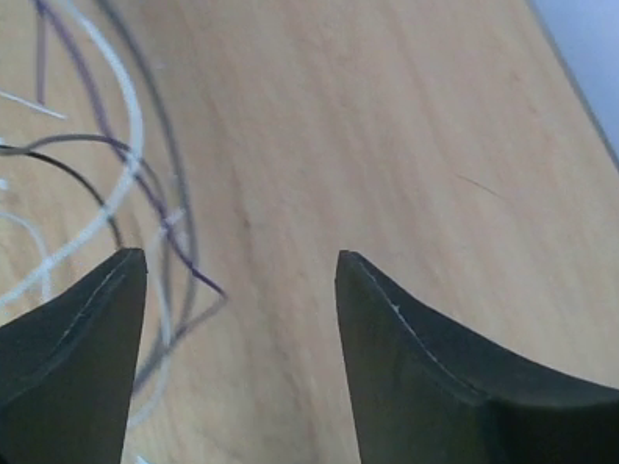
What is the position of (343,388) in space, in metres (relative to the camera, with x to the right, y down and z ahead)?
(0.018, 0.087, 0.353)

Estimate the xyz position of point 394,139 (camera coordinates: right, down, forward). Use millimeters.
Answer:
(60, -66, 439)

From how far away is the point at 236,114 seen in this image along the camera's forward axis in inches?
15.19

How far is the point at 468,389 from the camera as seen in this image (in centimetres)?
7.0

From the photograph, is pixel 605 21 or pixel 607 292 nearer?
pixel 607 292

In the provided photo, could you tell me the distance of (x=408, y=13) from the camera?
49.7 cm

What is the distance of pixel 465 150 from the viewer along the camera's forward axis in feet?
1.535

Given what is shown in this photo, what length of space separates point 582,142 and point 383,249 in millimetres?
243

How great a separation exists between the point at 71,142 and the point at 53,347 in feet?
0.884

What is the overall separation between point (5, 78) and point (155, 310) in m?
0.154

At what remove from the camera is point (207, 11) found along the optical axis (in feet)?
1.328

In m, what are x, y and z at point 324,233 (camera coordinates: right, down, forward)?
(0.009, 0.001, 0.384)

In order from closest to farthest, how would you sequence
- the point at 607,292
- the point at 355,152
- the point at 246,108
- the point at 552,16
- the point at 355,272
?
1. the point at 355,272
2. the point at 246,108
3. the point at 355,152
4. the point at 607,292
5. the point at 552,16

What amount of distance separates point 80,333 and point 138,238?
24.0cm

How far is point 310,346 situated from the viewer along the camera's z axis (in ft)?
1.156

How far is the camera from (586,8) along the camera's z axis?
58.2cm

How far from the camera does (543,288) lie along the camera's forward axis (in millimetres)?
452

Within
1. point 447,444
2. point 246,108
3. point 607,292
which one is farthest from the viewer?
point 607,292

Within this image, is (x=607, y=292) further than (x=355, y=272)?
Yes

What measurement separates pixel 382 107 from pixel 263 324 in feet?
0.626

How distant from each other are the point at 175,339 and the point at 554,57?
17.26 inches

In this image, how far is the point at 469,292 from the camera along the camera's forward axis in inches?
16.52

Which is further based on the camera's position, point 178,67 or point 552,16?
point 552,16
